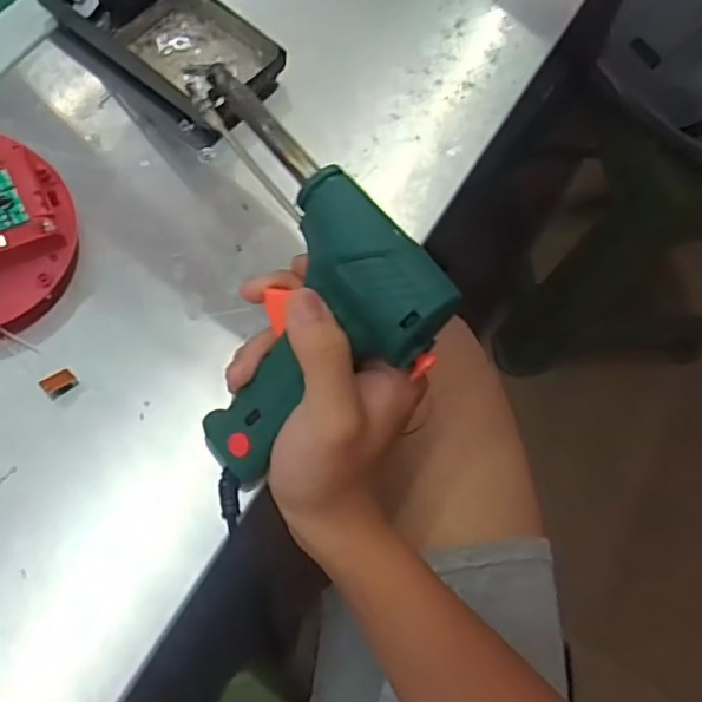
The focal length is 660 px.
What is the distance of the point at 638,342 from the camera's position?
4.040 ft

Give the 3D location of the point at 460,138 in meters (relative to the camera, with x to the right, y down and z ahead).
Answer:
(0.074, -0.145, 0.449)

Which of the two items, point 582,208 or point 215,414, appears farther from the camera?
point 582,208

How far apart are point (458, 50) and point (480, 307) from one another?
0.703 metres

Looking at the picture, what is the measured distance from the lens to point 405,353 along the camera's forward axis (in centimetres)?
29.1

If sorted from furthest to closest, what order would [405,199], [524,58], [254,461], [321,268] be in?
[524,58]
[405,199]
[254,461]
[321,268]

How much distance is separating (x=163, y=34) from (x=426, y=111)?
0.189 m

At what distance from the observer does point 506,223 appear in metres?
1.069

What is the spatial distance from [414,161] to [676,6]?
0.432 metres

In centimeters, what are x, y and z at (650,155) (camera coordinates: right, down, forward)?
(36.5, -24.1, 82.7)

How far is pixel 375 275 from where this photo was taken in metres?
0.281

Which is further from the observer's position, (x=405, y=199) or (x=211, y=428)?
(x=405, y=199)

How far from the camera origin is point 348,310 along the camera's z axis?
29.5 cm

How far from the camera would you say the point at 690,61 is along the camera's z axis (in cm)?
69.9

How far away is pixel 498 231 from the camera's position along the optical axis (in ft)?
3.558

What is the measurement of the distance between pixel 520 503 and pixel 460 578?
0.095 metres

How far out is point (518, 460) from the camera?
537 millimetres

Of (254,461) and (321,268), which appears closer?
(321,268)

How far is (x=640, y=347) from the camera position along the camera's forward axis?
4.050 feet

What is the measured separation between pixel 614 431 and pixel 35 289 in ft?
4.137

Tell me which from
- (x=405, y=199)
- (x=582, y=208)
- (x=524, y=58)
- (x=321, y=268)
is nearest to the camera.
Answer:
(x=321, y=268)

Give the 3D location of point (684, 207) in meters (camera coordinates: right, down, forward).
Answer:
(0.438, -0.192, 0.901)

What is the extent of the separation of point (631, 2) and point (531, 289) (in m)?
0.478
